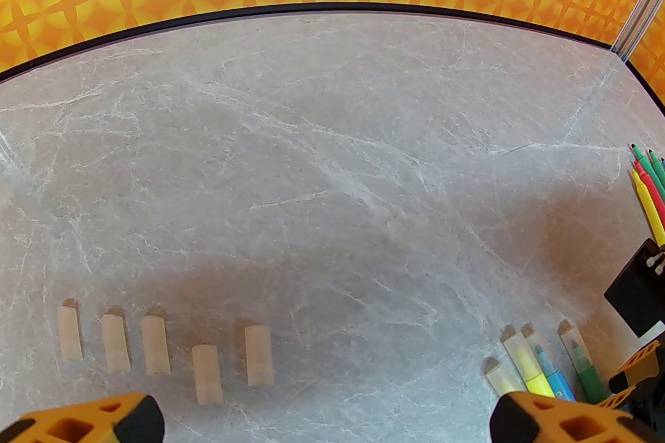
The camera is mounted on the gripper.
Compute the distance from the fingertips to the pen cap located at (516, 345). 20.2 cm
